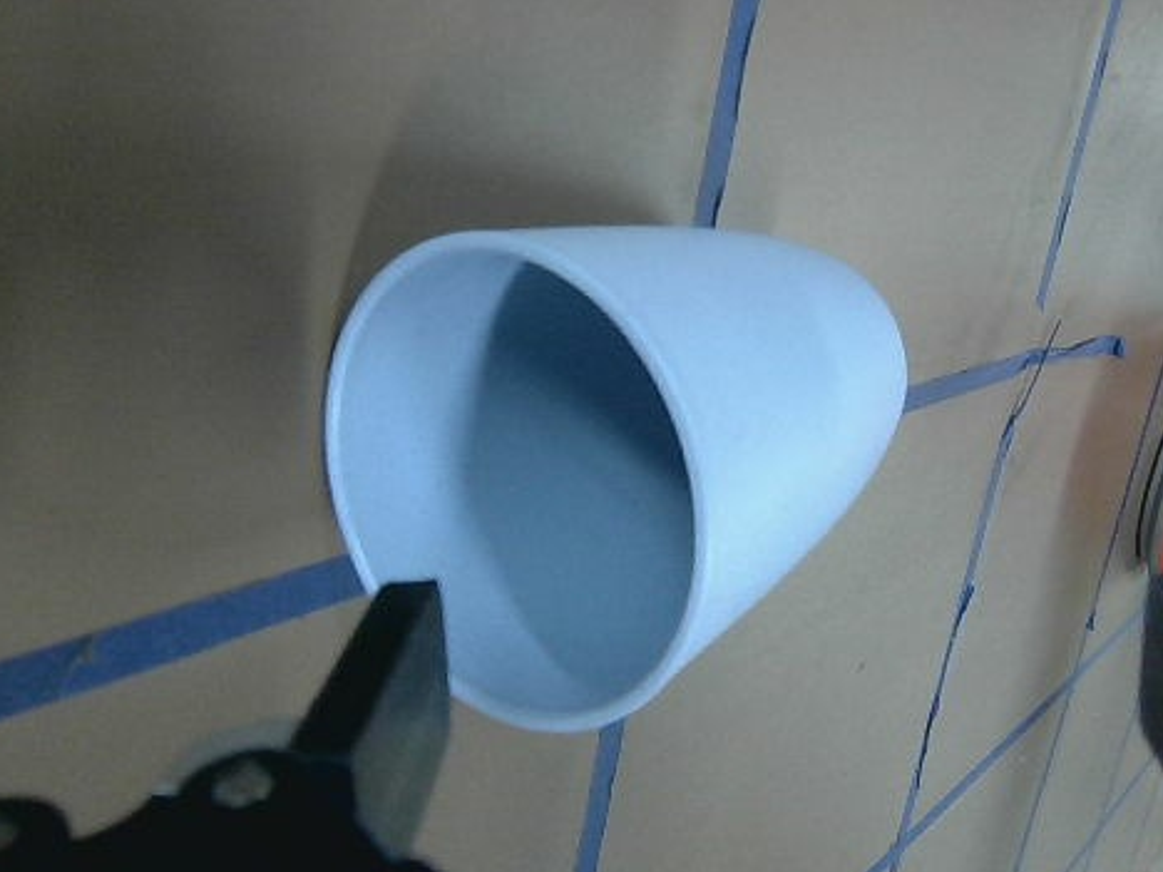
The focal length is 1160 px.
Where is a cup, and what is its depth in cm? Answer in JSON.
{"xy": [597, 428], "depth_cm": 25.2}
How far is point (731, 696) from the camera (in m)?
0.36
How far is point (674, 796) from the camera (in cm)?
34.8
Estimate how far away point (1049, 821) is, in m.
0.80
